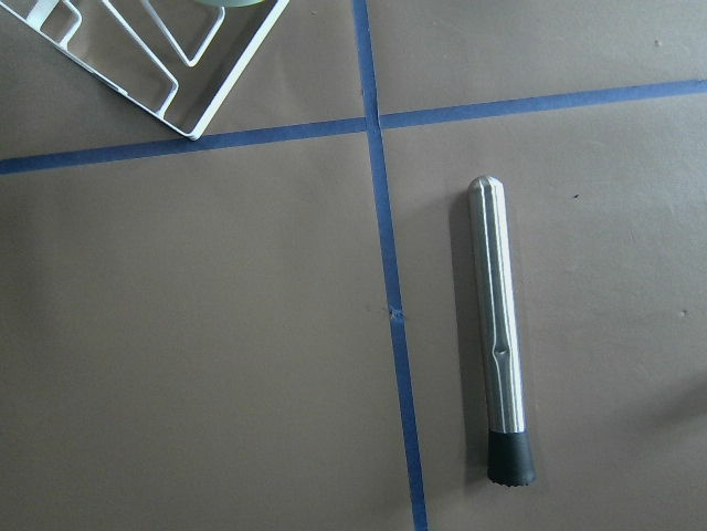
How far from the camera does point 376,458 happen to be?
0.363 metres

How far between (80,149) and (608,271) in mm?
375

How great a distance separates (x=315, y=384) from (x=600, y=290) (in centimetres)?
21.2

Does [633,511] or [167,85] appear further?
[633,511]

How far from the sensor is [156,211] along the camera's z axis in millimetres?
352

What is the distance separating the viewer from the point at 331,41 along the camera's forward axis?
35.2 centimetres

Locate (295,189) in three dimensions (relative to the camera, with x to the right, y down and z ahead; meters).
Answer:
(-0.040, -0.054, 0.355)

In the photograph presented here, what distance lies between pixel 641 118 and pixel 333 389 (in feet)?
0.947

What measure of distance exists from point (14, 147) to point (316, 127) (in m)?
0.204

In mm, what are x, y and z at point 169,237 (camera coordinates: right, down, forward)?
(-126, -21, 352)

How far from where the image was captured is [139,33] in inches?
13.57

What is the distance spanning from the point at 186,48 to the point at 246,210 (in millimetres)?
116

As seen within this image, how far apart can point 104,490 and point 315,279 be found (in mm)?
208

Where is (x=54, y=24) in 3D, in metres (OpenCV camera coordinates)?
(-0.200, -0.163, 0.342)

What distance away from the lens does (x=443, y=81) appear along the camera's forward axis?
0.355 metres

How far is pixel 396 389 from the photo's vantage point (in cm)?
36.2

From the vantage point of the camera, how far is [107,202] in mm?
350

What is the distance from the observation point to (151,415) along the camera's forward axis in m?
0.356

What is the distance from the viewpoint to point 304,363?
359 millimetres
